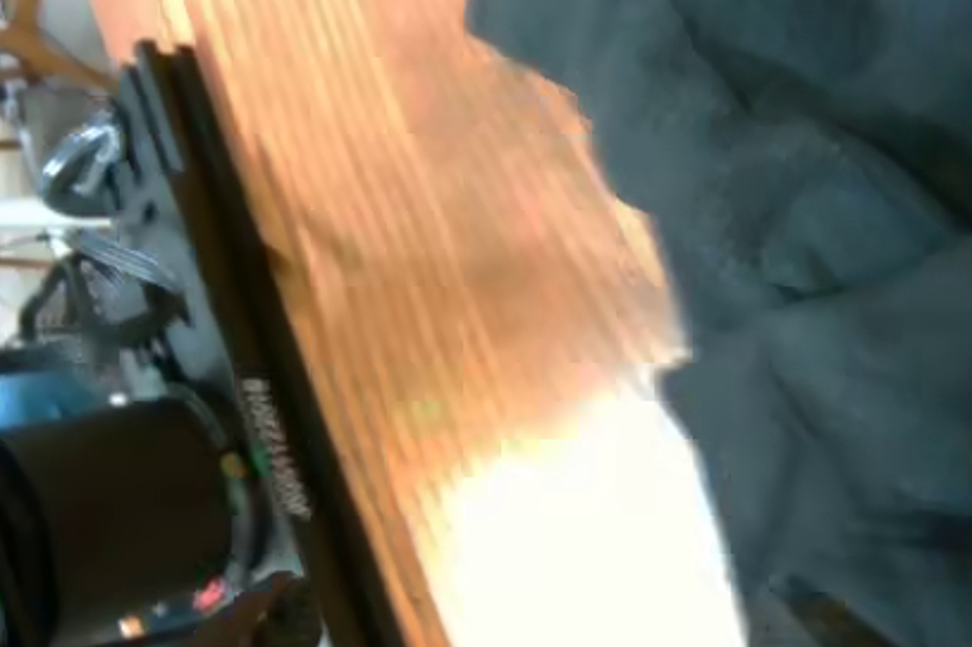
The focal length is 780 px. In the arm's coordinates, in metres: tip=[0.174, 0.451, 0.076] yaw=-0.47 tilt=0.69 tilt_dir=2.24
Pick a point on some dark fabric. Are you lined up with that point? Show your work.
Dark fabric: at (946, 106)
Going straight down, the gripper lands at: (764, 457)
Gap right in the picture: about 0.027 m
Gap up in the picture: about 0.066 m
Picture right, in the arm's axes = (cos(yaw), sin(yaw)) = (cos(-0.47), sin(-0.47)) = (0.892, -0.453)
Picture up, in the arm's axes = (-sin(yaw), cos(yaw)) = (0.453, 0.892)
Move = gap right * picture right + gap up * picture up = 0.027 * (0.892, -0.453) + 0.066 * (0.453, 0.892) = (0.054, 0.047) m
New position = tip + move = (0.174, 0.451) + (0.054, 0.047) = (0.228, 0.498) m
Distance to move = sqrt(0.054^2 + 0.047^2) = 0.072 m
Lined up (within 0.02 m)? 0.072 >= 0.02, so no
